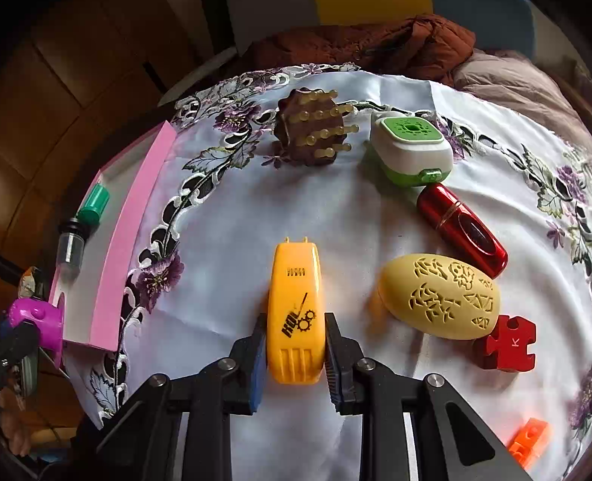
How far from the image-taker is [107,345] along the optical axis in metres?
0.129

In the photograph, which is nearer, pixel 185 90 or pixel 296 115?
pixel 296 115

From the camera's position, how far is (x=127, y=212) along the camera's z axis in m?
0.183

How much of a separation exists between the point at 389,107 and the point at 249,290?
8.42 inches

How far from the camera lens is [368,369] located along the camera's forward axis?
0.072 m

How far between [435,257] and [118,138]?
2.398 ft

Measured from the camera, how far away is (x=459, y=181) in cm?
14.4

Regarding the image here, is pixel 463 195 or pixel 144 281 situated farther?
pixel 144 281

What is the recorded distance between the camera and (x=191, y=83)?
601 millimetres

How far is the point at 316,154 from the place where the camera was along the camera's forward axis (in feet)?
0.526

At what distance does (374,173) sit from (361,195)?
0.076 ft

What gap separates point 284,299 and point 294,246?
0.029 metres

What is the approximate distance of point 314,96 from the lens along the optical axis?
5.45 inches

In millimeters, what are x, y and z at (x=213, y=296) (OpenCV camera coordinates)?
(-54, 36, 143)

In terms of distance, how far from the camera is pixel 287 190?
17.1 cm

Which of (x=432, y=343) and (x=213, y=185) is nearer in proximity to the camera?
(x=432, y=343)

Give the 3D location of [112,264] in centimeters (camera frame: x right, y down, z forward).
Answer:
(-16.1, 1.7, 15.6)
